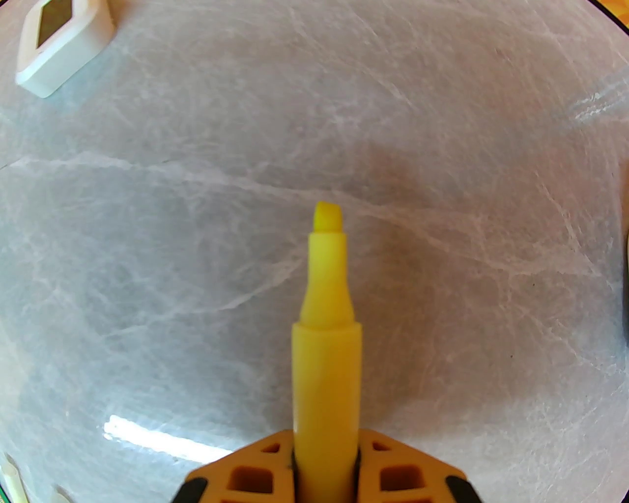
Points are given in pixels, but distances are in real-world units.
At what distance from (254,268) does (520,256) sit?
0.098 meters

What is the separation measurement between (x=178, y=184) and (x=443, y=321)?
0.337 ft

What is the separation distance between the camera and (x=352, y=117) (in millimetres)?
105

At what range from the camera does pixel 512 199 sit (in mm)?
108

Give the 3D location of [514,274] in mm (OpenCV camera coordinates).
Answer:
(75, 1, 109)

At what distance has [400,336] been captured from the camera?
0.351ft

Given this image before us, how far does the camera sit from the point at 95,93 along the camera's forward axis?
100mm

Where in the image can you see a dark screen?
(54,19)

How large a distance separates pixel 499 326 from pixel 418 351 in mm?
34

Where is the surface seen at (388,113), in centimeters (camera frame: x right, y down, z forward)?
(2.5, -5.6, 10.5)

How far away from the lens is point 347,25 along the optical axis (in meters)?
0.104

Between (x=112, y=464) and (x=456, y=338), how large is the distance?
15.4 centimetres

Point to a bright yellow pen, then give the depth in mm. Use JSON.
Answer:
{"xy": [327, 353], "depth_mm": 66}

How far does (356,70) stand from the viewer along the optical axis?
105 millimetres

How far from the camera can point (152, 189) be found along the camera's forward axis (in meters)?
0.102

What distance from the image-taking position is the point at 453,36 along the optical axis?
0.106 m
